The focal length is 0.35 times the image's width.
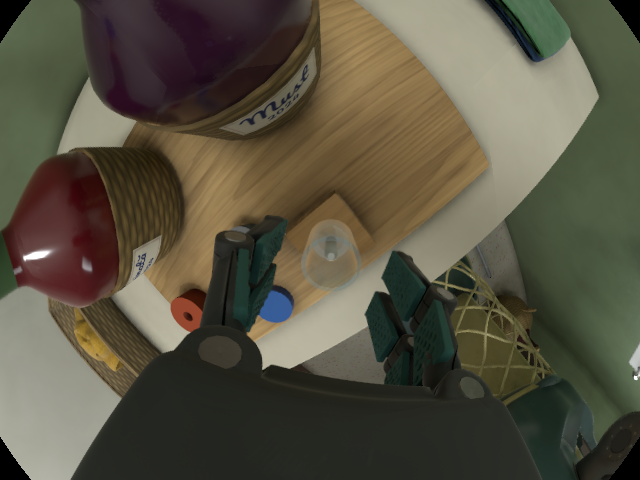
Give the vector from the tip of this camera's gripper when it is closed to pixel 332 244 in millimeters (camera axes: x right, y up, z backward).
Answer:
(4, 21, -51)

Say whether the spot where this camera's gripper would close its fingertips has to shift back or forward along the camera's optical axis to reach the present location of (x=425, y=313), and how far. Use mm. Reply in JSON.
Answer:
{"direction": "back", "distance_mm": 39}

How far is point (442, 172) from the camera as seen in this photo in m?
0.212

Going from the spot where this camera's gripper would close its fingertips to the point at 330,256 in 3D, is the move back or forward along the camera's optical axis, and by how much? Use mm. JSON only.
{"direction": "forward", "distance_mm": 40}

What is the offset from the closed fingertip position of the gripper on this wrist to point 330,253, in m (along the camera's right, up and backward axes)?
(0.002, 0.014, -0.040)

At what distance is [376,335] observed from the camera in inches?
4.72

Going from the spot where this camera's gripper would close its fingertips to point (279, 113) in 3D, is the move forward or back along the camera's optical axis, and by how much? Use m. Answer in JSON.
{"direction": "forward", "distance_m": 0.024}

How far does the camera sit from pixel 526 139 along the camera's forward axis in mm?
199

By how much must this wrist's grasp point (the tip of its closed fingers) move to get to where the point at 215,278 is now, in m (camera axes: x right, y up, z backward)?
(-0.038, 0.012, 0.062)

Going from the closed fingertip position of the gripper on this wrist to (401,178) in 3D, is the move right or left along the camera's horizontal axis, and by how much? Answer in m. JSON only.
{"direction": "right", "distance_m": 0.078}

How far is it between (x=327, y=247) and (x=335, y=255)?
0.033ft

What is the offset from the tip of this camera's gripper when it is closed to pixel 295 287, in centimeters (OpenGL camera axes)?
(-3.4, -3.1, -13.4)

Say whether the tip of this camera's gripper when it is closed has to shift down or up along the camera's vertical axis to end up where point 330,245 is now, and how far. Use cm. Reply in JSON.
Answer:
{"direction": "up", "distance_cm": 2.0}

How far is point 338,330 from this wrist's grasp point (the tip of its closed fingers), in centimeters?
20.0

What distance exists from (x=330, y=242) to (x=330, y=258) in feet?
0.061

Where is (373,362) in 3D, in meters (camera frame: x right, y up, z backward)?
(0.357, -0.818, -1.332)

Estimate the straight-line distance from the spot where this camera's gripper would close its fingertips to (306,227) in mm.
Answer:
85

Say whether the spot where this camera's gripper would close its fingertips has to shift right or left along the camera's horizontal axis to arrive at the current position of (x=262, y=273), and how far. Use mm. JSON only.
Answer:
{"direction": "left", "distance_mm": 31}

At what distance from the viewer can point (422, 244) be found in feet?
0.833
